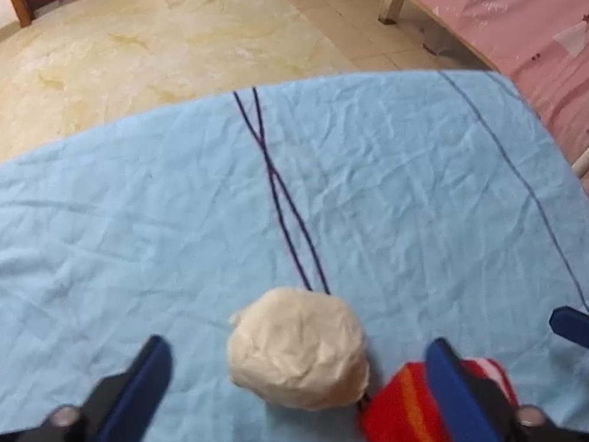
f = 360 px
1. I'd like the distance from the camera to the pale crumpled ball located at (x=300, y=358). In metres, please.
Depth: 0.12 metres.
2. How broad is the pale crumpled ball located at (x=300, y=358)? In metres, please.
0.06 metres wide.
